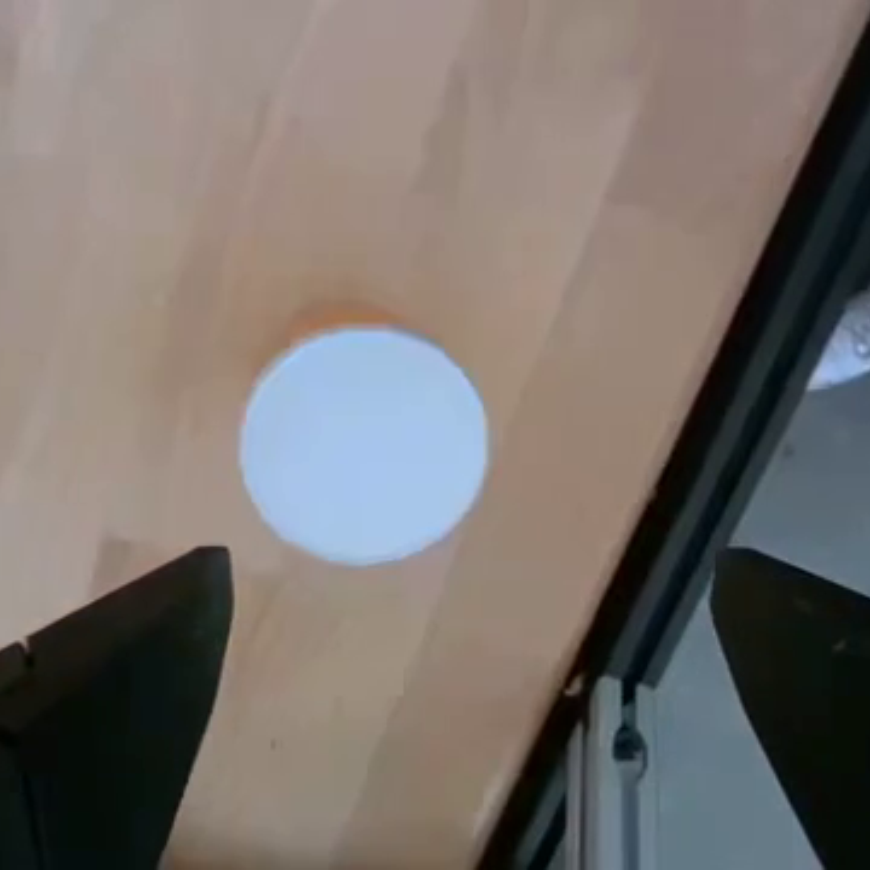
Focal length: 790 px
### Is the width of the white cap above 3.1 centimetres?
yes

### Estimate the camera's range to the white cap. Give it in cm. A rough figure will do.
14 centimetres

